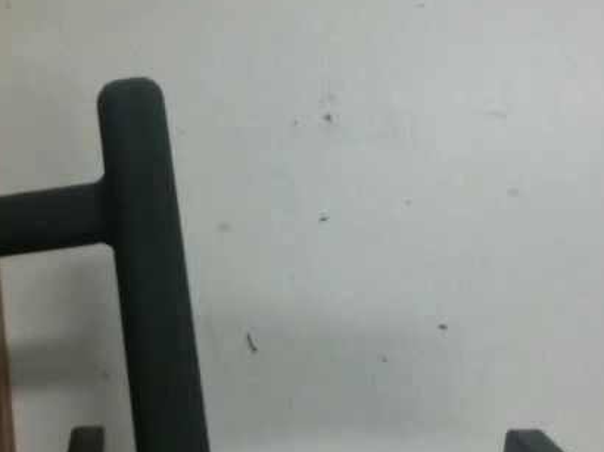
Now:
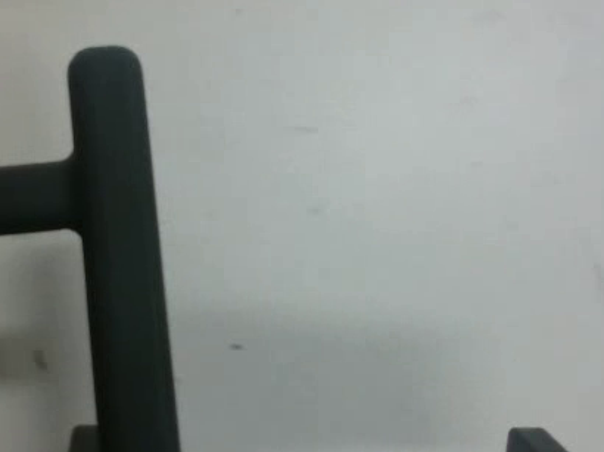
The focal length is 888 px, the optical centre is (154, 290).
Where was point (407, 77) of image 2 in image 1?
[599, 59]
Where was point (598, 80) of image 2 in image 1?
out of view
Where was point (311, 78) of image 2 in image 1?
[502, 64]
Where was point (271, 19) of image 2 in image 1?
[459, 10]
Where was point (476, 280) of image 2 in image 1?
out of view
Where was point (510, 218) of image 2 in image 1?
out of view
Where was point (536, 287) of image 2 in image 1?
out of view
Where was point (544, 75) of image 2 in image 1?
out of view
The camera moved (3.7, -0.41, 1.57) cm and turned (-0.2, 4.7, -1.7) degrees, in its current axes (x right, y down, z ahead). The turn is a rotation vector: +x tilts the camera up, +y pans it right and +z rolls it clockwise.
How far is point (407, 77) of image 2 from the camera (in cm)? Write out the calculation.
In image 1: (599, 59)
Lens distortion: small
With the camera's turn undone = (599, 59) rotated by (0.2, -4.7, 1.7) degrees = (518, 76)
Parallax in x = 518 - 407 = 111 px
Pixels from centre = 518 - 154 = 364 px
Depth = (focal length * move right - pixels from centre * move ahead) / parallax = (888 * 3.7 - 364 * 1.57) / 111 = (3285.6 - 571.48) / 111 = 2714.12 / 111 = 24.5 cm
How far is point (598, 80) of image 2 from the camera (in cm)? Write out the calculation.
In image 1: out of view, so can't triangulate
Depth: about 25.3 cm
